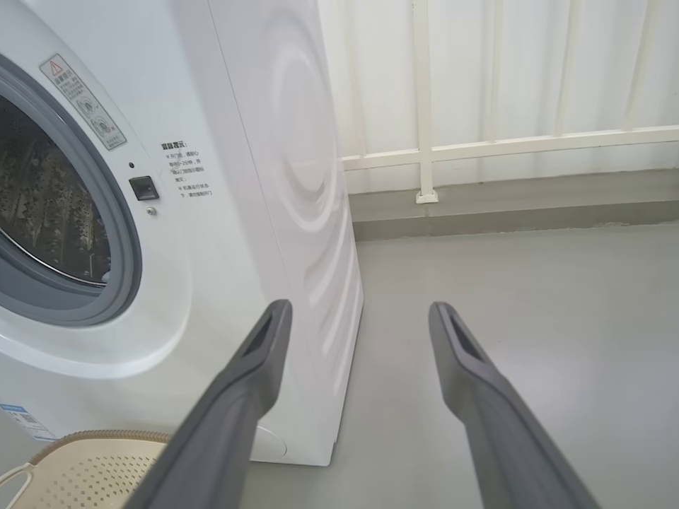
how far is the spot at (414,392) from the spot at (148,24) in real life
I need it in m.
0.590 meters

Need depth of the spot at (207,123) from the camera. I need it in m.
0.254 meters

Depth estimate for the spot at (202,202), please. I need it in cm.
28.9 centimeters

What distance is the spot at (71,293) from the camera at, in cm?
47.6 centimeters

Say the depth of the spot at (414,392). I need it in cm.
58.8 centimeters

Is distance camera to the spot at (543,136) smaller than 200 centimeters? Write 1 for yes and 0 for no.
1

